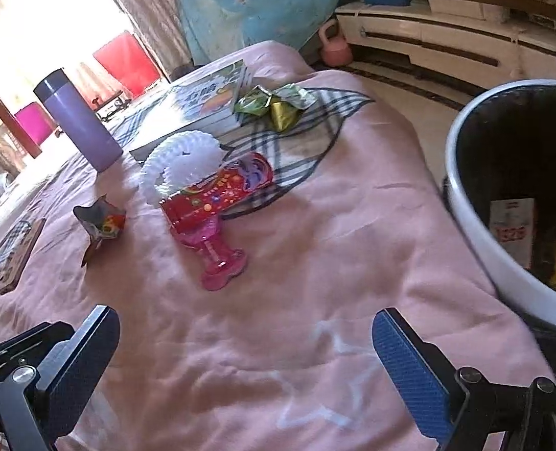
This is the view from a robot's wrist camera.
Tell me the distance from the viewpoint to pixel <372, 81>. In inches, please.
Around 51.1in
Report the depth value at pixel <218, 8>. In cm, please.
Around 144.6cm
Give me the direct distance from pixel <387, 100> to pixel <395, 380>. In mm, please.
Around 1277mm
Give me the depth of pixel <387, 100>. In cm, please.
Around 116.2cm
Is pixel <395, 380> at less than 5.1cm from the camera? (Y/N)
N
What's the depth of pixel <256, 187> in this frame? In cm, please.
Around 24.2cm
